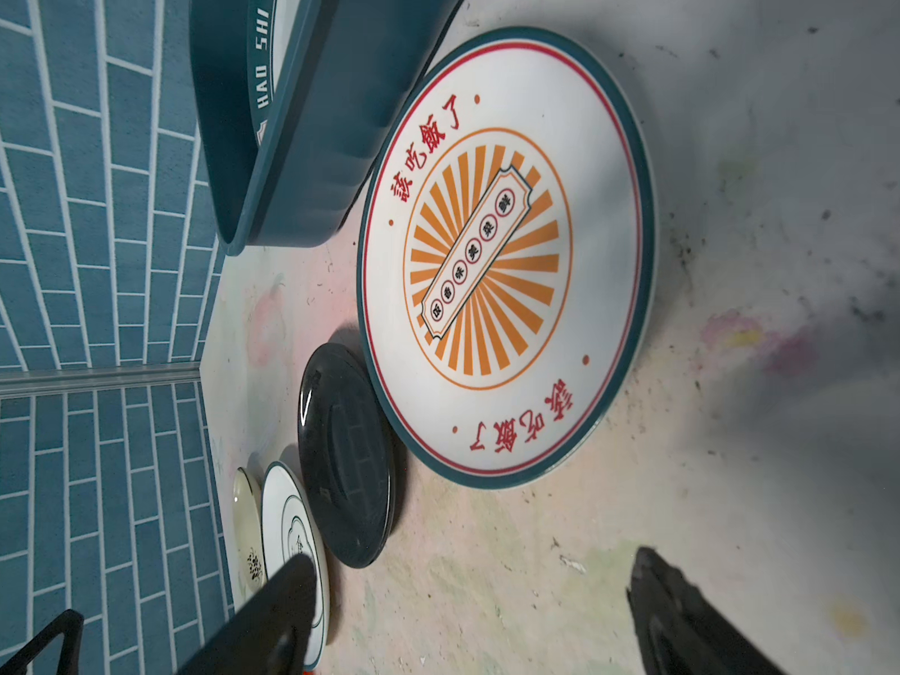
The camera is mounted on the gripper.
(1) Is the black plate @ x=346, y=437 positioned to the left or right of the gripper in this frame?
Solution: left
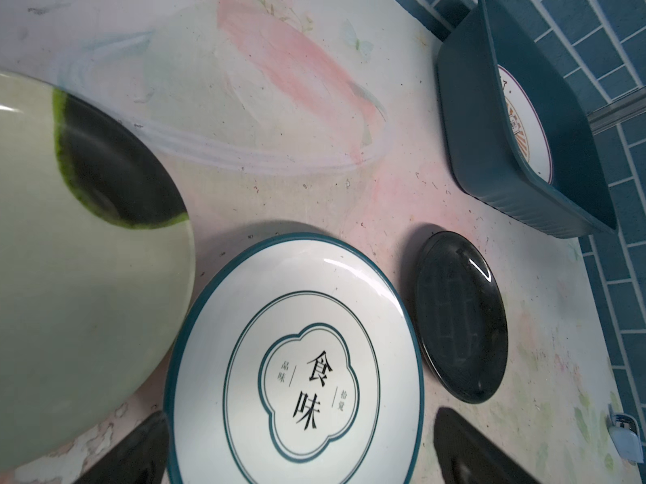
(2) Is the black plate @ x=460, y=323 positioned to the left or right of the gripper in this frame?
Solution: right
